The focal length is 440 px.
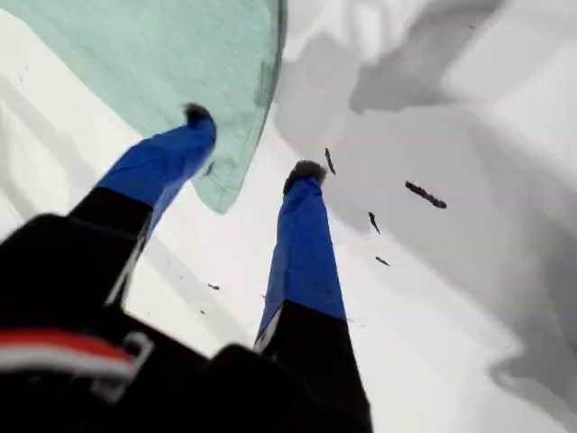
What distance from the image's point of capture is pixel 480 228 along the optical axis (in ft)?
0.65

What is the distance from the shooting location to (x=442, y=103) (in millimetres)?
187

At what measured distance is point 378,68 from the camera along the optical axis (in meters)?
0.20

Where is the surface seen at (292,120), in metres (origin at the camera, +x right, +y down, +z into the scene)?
(0.004, -0.053, 0.243)

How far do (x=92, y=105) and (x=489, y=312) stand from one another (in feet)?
1.12

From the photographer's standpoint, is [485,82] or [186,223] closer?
[485,82]

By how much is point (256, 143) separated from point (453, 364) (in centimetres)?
16.3

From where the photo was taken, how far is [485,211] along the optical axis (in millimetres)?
192

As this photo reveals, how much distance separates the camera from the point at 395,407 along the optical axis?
275 mm

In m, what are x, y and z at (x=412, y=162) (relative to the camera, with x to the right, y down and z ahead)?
(0.059, -0.025, 0.206)

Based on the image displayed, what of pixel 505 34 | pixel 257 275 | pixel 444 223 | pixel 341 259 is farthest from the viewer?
pixel 257 275

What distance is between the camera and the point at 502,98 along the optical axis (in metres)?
0.17

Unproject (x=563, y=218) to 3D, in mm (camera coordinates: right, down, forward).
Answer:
(108, 1, 173)

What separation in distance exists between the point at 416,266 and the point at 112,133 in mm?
279

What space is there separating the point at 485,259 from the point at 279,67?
0.14 meters

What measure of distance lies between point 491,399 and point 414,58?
0.563 ft

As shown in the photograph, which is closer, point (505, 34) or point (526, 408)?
point (505, 34)

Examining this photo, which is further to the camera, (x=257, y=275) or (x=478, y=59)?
(x=257, y=275)

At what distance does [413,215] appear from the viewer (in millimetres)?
216

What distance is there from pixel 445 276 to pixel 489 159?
63mm

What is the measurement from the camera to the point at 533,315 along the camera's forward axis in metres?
0.20

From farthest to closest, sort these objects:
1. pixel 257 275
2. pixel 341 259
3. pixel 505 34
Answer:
pixel 257 275
pixel 341 259
pixel 505 34

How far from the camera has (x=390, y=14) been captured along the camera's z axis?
18.7 cm
